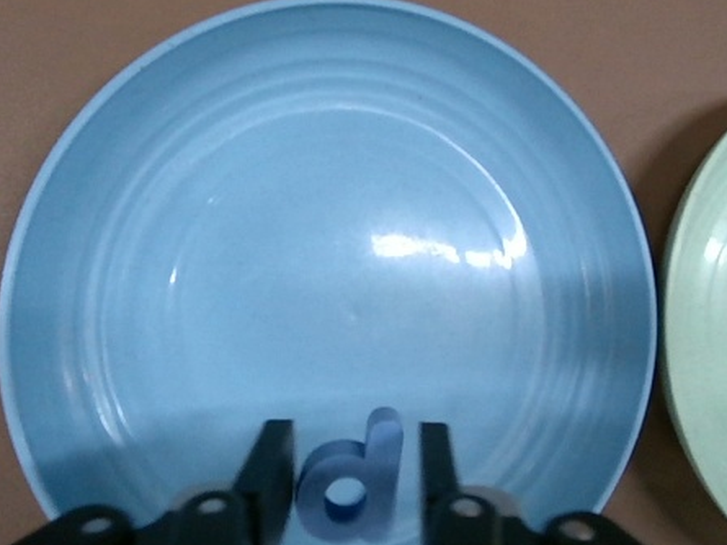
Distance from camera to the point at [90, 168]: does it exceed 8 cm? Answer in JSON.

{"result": true}

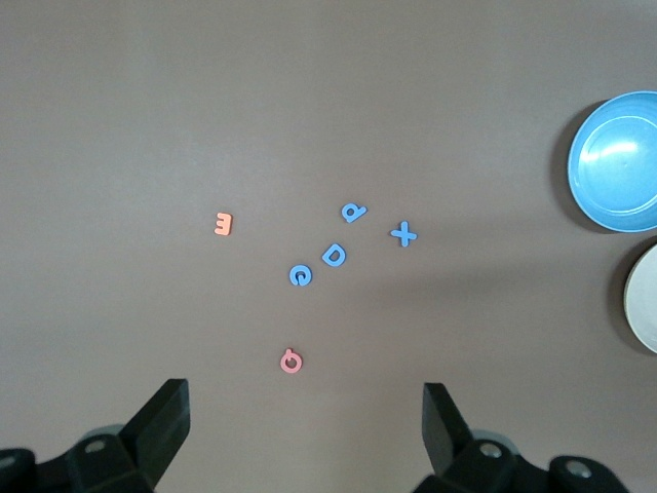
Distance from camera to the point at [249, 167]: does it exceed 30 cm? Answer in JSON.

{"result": true}

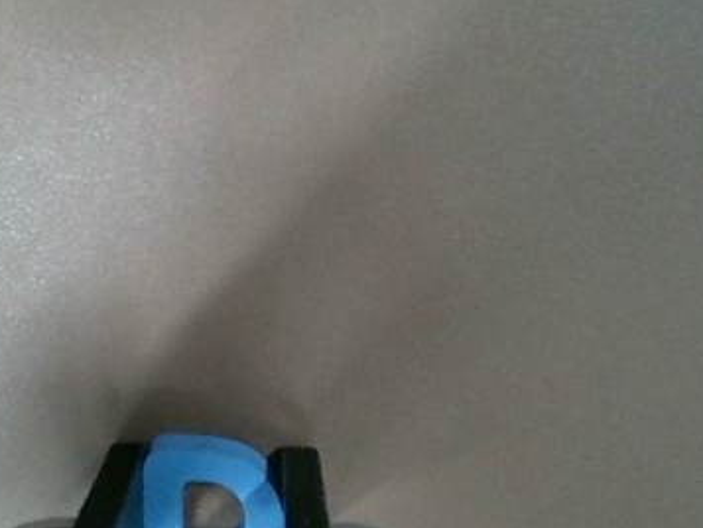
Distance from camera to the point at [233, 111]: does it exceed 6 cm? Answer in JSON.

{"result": true}

